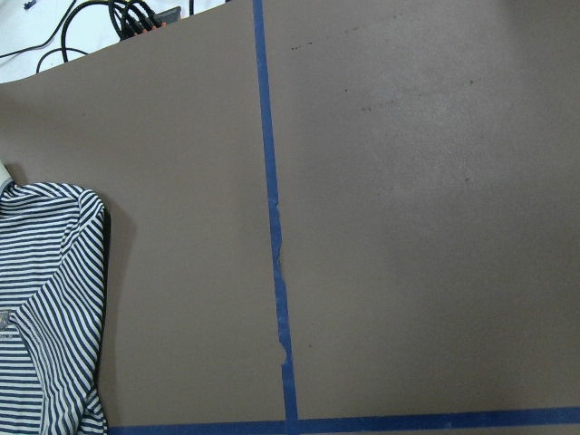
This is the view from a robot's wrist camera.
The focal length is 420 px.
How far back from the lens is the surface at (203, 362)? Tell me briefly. Close to 353 mm.
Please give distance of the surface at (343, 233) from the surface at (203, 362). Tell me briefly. 160 mm or so.
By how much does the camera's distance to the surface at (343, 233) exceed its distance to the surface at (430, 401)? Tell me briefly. About 48 mm further away.
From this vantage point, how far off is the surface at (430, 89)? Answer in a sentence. That's 340 mm.
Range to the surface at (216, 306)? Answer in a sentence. It's 361 mm away.
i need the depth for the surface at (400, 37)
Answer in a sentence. It's 359 mm away.
